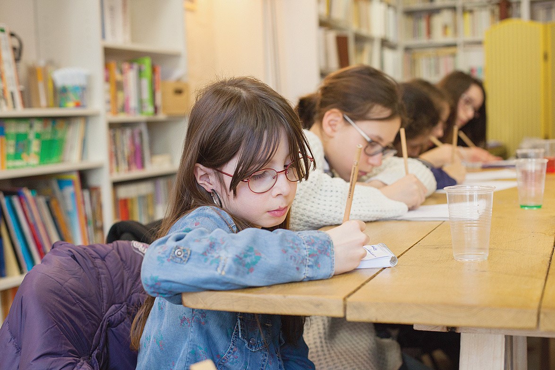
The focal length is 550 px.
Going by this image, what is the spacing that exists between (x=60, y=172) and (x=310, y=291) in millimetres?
2141

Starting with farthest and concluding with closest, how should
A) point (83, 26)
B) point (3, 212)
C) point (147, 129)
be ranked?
point (147, 129) > point (83, 26) > point (3, 212)

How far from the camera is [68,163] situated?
251cm

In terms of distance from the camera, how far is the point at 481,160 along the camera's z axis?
311cm

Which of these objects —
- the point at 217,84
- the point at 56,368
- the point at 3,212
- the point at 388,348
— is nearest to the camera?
the point at 56,368

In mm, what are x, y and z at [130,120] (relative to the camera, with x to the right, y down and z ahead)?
(-760, -332, 2850)

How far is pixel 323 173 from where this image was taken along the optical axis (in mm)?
1511

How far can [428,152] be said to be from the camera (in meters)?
2.61

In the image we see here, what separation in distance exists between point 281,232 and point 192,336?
0.26 meters

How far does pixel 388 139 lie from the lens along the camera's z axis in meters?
1.78

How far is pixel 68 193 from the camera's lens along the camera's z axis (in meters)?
2.56

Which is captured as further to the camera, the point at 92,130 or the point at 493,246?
the point at 92,130

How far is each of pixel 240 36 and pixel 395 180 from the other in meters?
2.49

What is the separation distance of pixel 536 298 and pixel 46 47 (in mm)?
2662

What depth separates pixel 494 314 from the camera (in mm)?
692

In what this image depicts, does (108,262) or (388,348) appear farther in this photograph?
(388,348)

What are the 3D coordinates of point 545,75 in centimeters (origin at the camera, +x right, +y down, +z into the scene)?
(229, -94, 471)

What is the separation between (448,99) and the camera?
3.07 m

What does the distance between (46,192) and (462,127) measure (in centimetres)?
265

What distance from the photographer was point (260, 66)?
156 inches

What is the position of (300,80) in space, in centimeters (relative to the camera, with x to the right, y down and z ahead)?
(17, -77, 404)

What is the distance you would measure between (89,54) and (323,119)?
1418 mm

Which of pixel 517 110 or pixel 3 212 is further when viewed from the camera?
pixel 517 110
